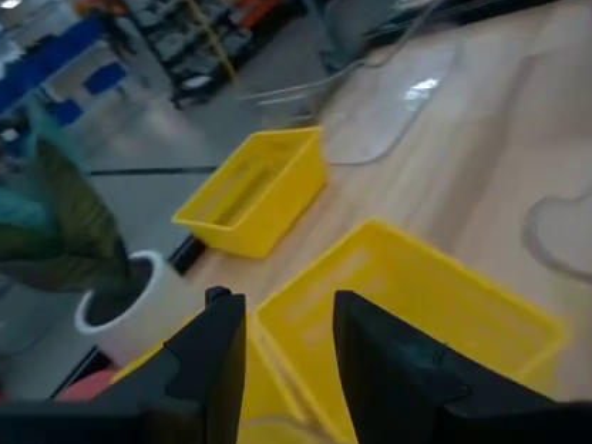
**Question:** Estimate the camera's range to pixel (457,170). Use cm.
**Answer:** Roughly 42.8 cm from the viewpoint.

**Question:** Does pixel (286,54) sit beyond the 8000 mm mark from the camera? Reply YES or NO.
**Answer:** NO.

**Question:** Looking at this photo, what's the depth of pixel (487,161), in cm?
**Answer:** The camera is 41.8 cm from pixel (487,161).

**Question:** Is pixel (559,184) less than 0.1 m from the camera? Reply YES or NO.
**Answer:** NO.

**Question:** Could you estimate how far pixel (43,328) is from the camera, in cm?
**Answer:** Around 217.9 cm.

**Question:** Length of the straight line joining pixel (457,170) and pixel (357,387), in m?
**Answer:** Approximately 0.372 m.

